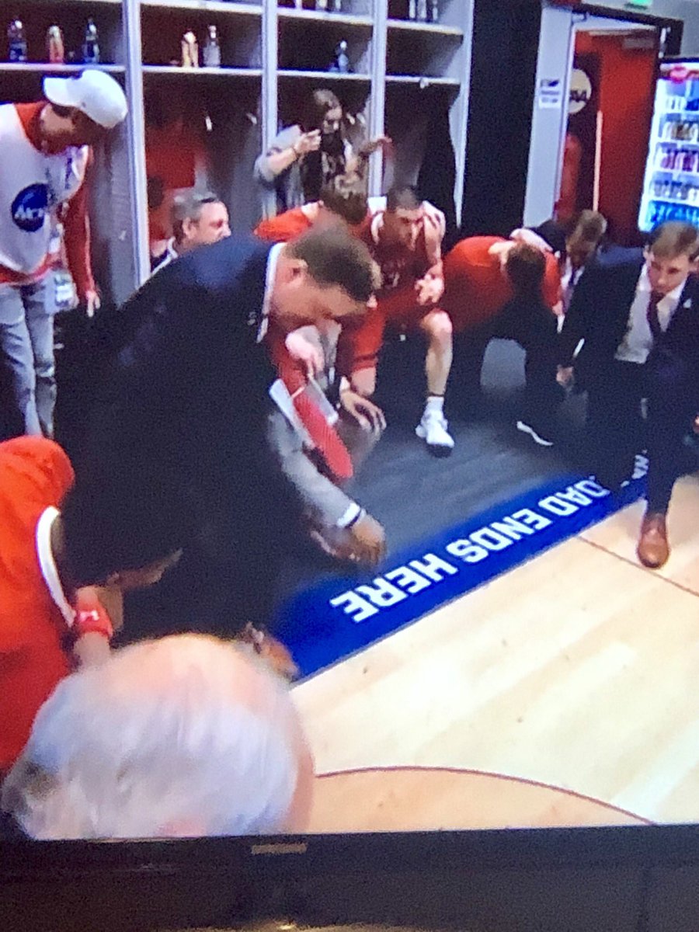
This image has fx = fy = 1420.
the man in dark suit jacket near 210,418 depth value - 3895 millimeters.
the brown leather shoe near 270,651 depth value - 4165 millimeters.
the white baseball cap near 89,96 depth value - 3585 millimeters.
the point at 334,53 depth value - 3871 millimeters.
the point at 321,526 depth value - 4253 millimeters.
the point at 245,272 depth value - 3892 millimeters.
